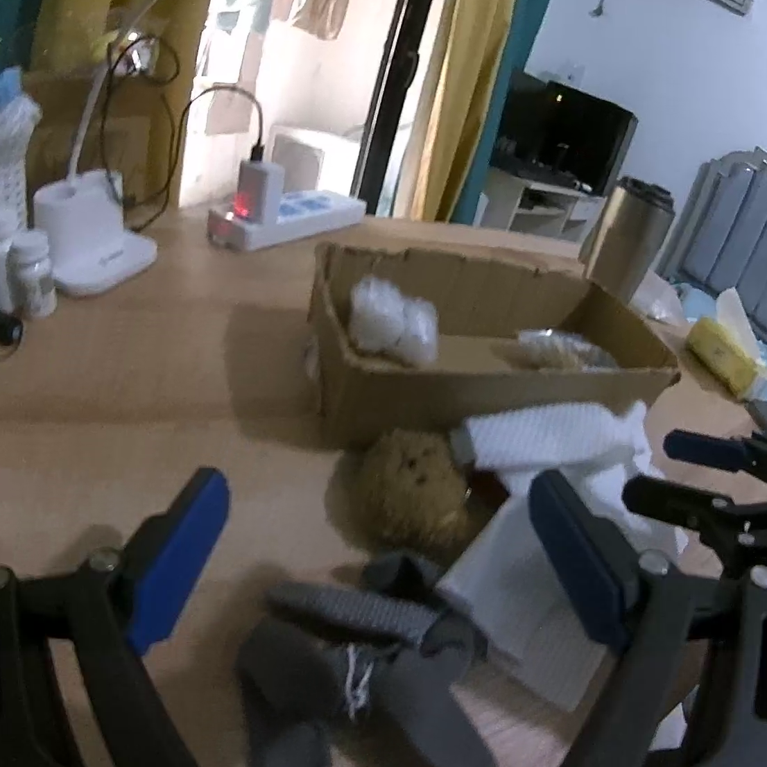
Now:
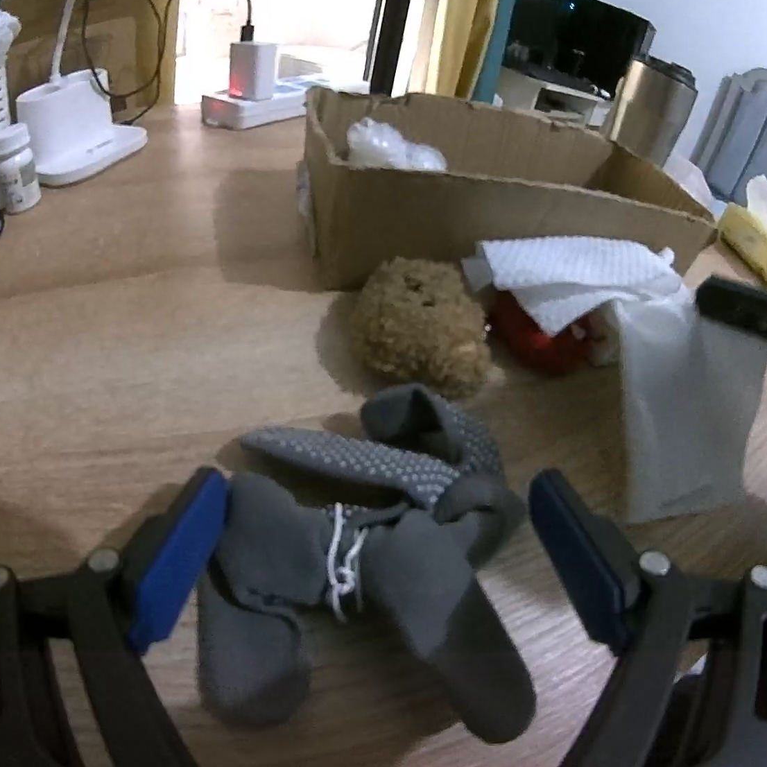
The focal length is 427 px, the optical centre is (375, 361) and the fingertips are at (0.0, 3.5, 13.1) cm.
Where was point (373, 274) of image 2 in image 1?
[374, 446]
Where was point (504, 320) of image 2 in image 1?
[483, 481]
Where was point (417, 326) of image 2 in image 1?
[410, 503]
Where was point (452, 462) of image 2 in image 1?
[433, 607]
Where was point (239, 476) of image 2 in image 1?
[267, 620]
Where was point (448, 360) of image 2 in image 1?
[433, 532]
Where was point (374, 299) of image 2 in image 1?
[376, 474]
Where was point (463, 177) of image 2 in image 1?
[452, 374]
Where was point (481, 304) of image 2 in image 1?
[464, 476]
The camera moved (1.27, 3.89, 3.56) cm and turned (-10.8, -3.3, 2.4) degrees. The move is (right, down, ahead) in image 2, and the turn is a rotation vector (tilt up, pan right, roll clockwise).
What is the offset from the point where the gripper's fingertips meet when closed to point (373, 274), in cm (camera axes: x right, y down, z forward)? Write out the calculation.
In image 1: (374, 446)
Lens distortion: small
Without the rotation = (374, 446) rotated by (10.8, 3.3, -2.4) degrees = (400, 364)
Shift in y = 364 - 274 = 90 px
Pixels from centre = 364 - 361 = 3 px
Depth = (focal length · move down - pixels from centre · move ahead) / shift = (427 · 3.89 - 3 · 3.56) / 90 = (1661.03 - 10.68) / 90 = 1650.35 / 90 = 18.3 cm
Right of the camera = (x - centre x) · depth / focal length = (373 - 375) · 18.3 / 427 = -0.1 cm
Down from the camera = (y - centre y) · depth / focal length = (274 - 361) · 18.3 / 427 = -3.7 cm
From the fingertips = (right, down, depth) - fingertips = (-0.1, -3.7, 18.3) - (0.0, 3.5, 13.1) = (-0.1, -7.2, 5.2) cm
Would closing now pinch that exact spot? no
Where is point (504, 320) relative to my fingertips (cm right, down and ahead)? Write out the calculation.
In image 1: (483, 481)
Lens distortion: too large to triangulate
Depth ≈ 18.0 cm
Right of the camera ≈ 5.7 cm
Down from the camera ≈ -1.8 cm
From the fingertips = (right, down, depth) - fingertips = (5.7, -1.8, 18.0) - (0.0, 3.5, 13.1) = (5.7, -5.3, 4.9) cm
Would closing now pinch that exact spot? no
